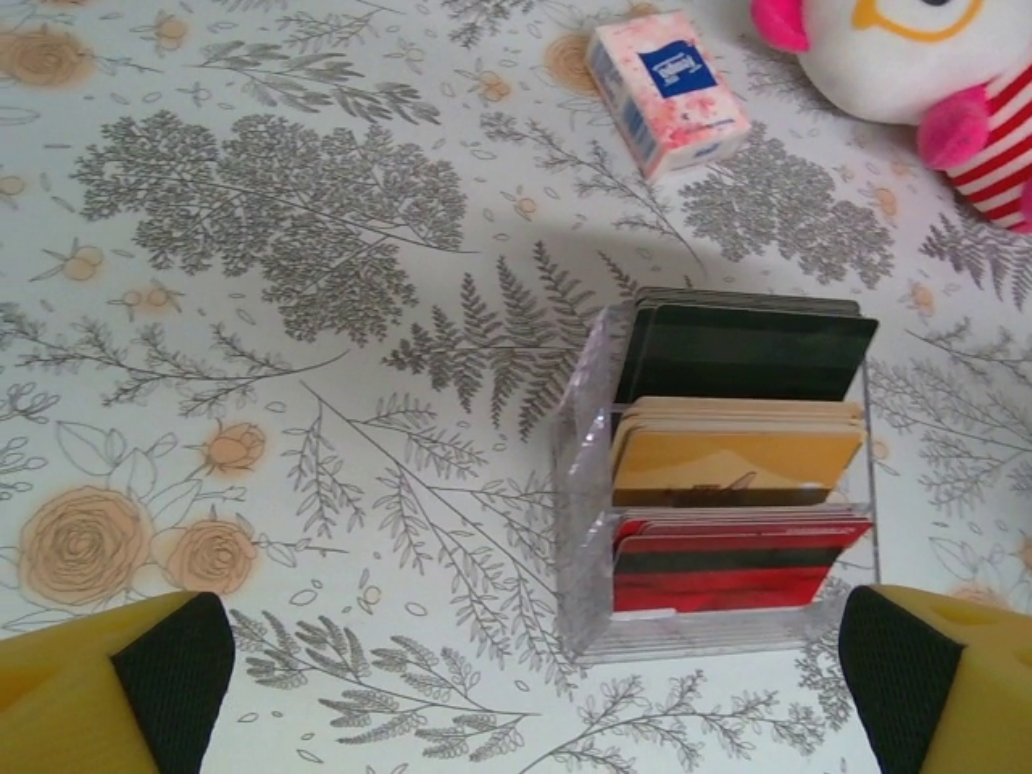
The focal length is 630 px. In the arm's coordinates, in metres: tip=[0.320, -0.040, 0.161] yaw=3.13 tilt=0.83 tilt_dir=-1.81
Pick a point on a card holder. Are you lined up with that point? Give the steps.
Card holder: at (600, 636)
Going straight down, the gripper lands at: (436, 616)
Error right in the image ≈ 0.052 m
Error up in the image ≈ -0.007 m
Image right, in the arm's axes = (cos(yaw), sin(yaw)) = (cos(3.13), sin(3.13)) = (-1.000, 0.012)
Image up, in the arm's axes = (-sin(yaw), cos(yaw)) = (-0.012, -1.000)
Move = error right × image right + error up × image up = 0.052 × (-1.000, 0.012) + (-0.007) × (-0.012, -1.000) = (-0.052, 0.008) m
New position = tip + move = (0.320, -0.040) + (-0.052, 0.008) = (0.268, -0.032) m
Length of the move = √((-0.052)² + 0.008²) = 0.053 m
Lined up (within 0.02 m)? 0.053 ≥ 0.02, so no
